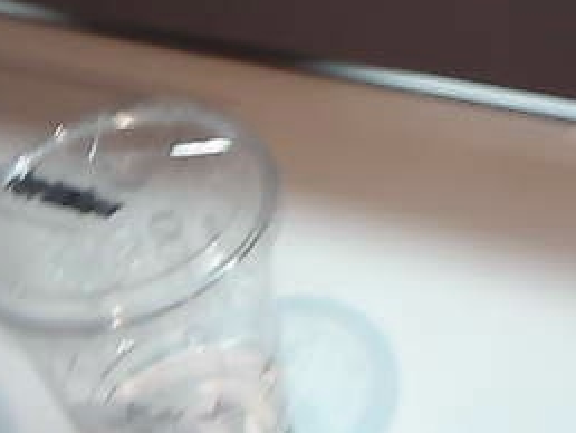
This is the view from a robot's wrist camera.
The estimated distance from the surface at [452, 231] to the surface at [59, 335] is 9.7 in.
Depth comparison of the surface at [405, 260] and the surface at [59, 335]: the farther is the surface at [405, 260].
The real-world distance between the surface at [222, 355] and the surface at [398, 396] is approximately 5.1 in.
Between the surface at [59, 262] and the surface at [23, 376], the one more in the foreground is the surface at [59, 262].
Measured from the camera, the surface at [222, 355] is 12.4 in away.
